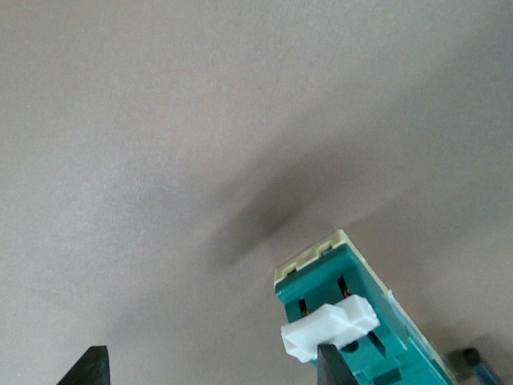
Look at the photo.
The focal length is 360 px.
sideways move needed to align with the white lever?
4.9 centimeters right
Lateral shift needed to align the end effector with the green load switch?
9.2 centimeters right
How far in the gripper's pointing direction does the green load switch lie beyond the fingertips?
0.6 centimeters
